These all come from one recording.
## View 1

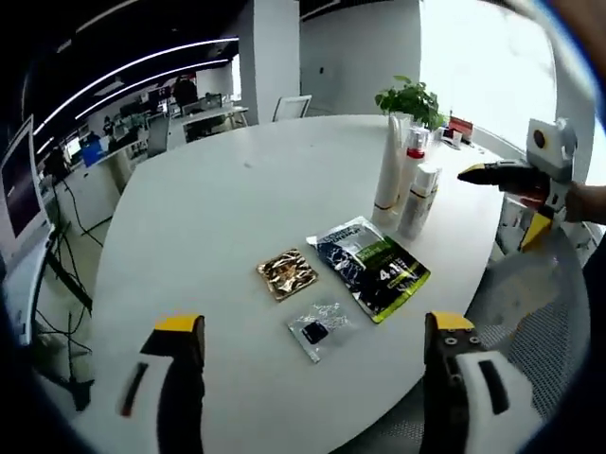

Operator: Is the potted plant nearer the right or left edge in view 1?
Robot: Right
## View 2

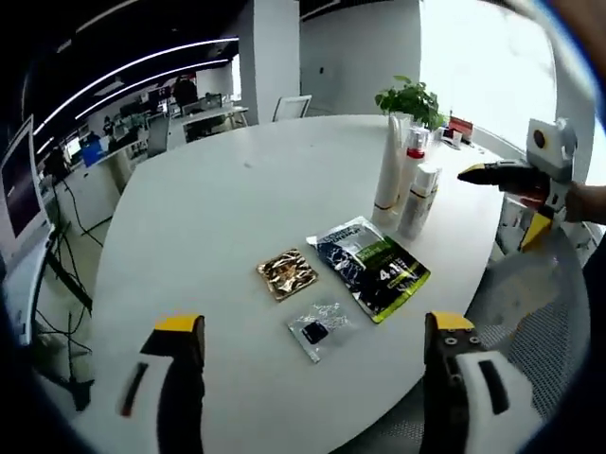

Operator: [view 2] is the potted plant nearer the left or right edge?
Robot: Right
